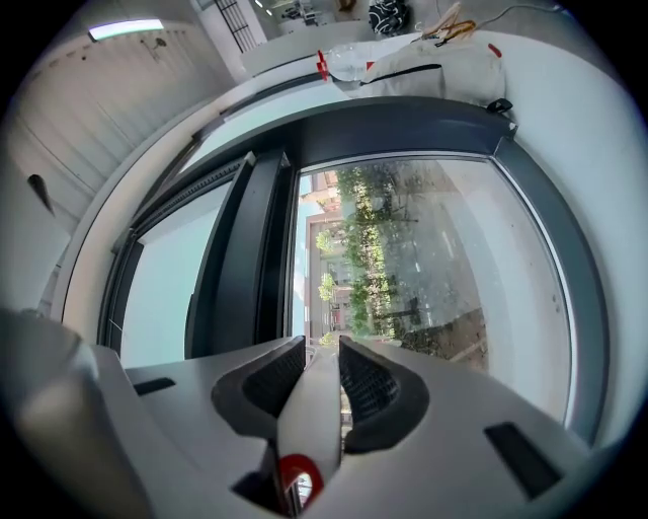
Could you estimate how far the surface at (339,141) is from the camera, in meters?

Roughly 0.292 m.

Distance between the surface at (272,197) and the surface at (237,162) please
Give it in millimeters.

approx 179 mm

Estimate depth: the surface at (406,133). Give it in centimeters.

26.1 cm from the camera.

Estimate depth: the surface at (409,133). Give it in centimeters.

Roughly 26.0 cm.

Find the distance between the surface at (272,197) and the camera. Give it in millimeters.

Somewhere near 230 mm.

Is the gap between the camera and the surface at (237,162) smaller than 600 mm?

yes

